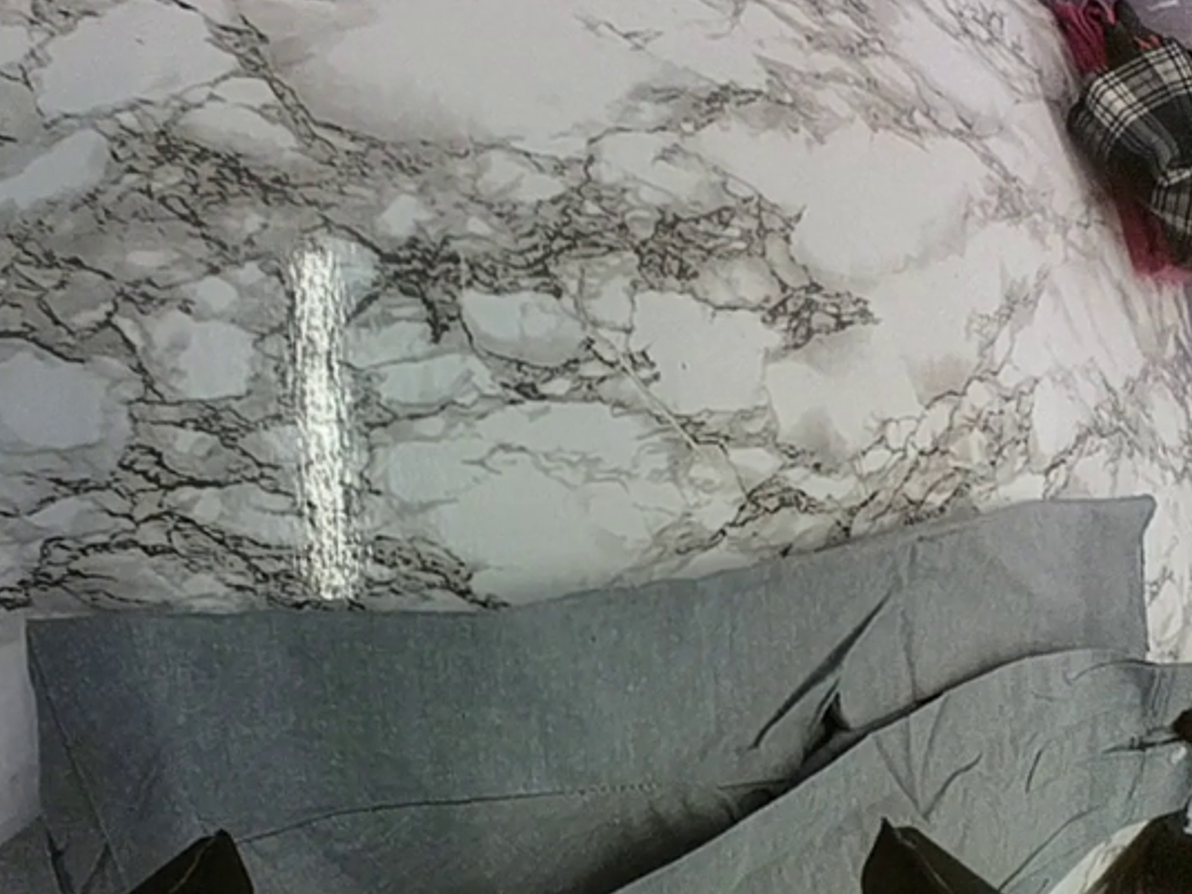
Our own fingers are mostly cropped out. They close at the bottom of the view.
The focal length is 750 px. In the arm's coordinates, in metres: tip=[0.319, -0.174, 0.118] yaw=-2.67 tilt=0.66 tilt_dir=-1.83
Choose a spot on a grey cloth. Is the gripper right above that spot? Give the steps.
Grey cloth: at (430, 781)
Where the gripper would land: (381, 727)
Error right in the picture ≈ 0.013 m
Error up in the picture ≈ -0.017 m
Picture right, in the arm's axes = (cos(yaw), sin(yaw)) = (cos(-2.67), sin(-2.67)) = (-0.891, -0.454)
Picture up, in the arm's axes = (-sin(yaw), cos(yaw)) = (0.454, -0.891)
Move = error right × picture right + error up × picture up = 0.013 × (-0.891, -0.454) + (-0.017) × (0.454, -0.891) = (-0.019, 0.009) m
Goal = tip + move = (0.319, -0.174) + (-0.019, 0.009) = (0.300, -0.165) m
Distance to move = √((-0.019)² + 0.009²) = 0.021 m
Lined up (within 0.02 m)? 0.021 ≥ 0.02, so no
